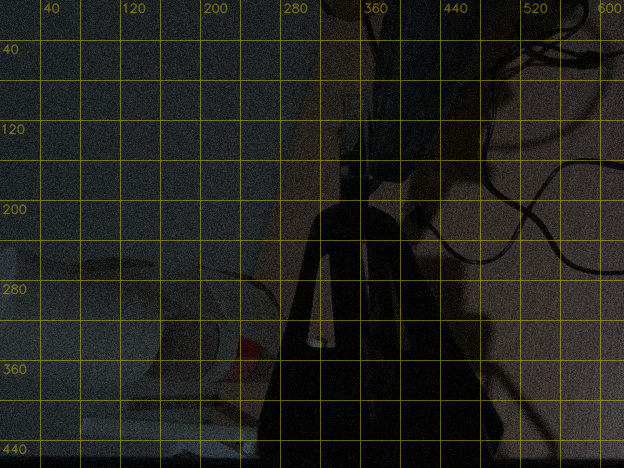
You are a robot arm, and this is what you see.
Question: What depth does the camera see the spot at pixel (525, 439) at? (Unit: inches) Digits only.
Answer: 12.7

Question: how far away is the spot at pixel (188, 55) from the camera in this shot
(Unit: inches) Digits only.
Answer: 17.4

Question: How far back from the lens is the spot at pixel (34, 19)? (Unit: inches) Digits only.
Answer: 13.1

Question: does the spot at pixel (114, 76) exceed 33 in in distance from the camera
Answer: no

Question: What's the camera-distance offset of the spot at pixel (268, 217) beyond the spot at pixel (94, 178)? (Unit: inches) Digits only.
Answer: 7.1

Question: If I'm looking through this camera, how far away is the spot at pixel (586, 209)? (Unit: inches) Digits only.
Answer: 13.7

